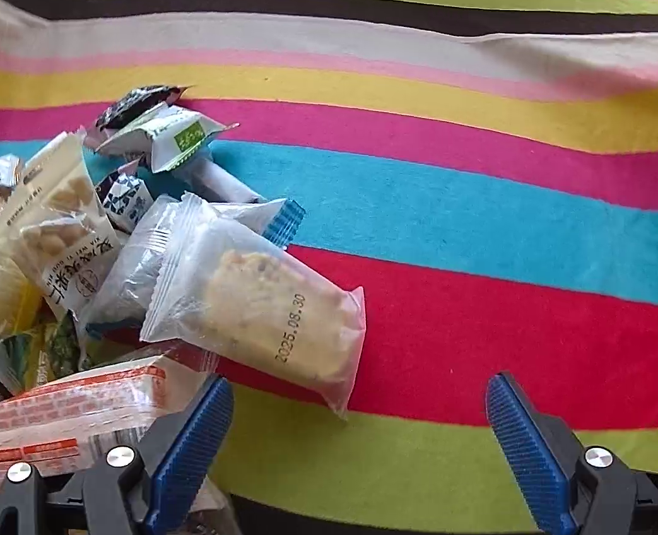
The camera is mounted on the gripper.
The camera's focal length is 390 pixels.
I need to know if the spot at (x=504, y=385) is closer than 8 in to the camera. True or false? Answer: True
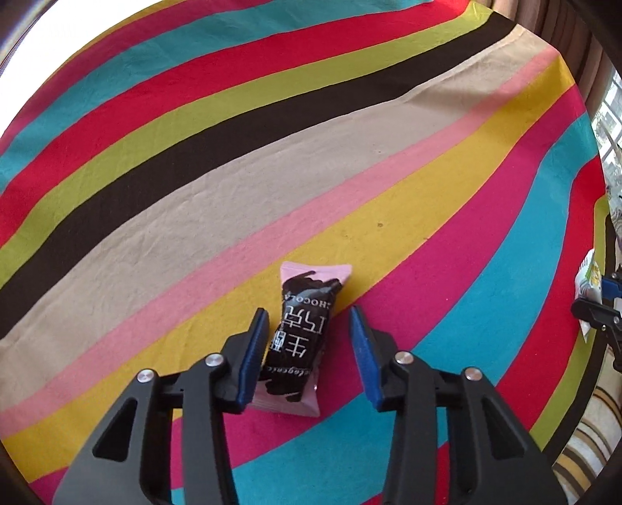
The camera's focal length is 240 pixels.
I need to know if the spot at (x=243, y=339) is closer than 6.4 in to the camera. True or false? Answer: True
